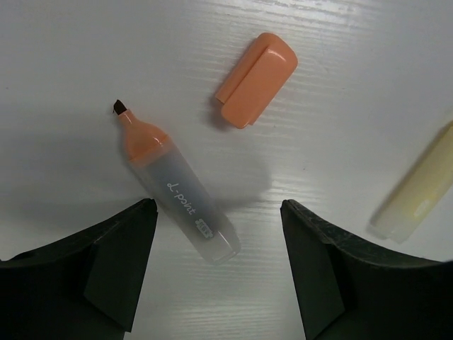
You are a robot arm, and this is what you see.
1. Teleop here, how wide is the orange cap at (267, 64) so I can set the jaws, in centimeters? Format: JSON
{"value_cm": 2.3}
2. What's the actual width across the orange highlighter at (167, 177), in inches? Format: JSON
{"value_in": 1.1}
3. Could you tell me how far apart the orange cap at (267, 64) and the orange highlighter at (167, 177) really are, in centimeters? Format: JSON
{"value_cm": 7.5}
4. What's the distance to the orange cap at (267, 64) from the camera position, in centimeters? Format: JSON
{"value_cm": 12.9}
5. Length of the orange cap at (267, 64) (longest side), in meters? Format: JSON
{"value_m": 0.045}
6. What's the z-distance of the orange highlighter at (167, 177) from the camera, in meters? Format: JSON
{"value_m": 0.144}
